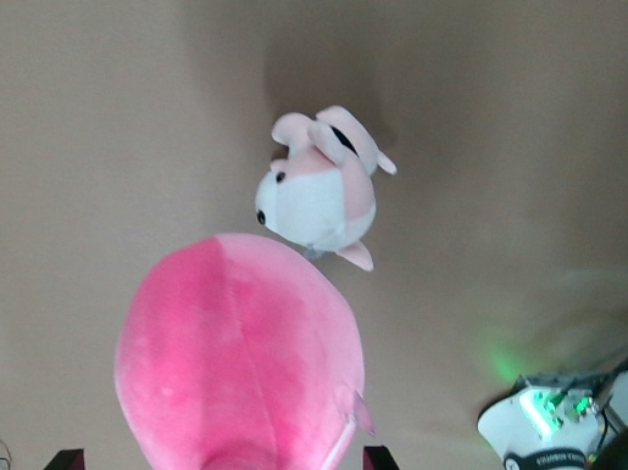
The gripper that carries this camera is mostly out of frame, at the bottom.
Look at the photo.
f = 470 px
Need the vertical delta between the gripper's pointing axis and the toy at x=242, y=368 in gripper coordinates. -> Looks like 14 mm up.
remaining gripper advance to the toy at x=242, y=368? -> Approx. 57 mm.
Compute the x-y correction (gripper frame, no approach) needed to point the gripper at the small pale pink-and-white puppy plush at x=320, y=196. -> It's 73 mm right and 107 mm up in the gripper's frame.
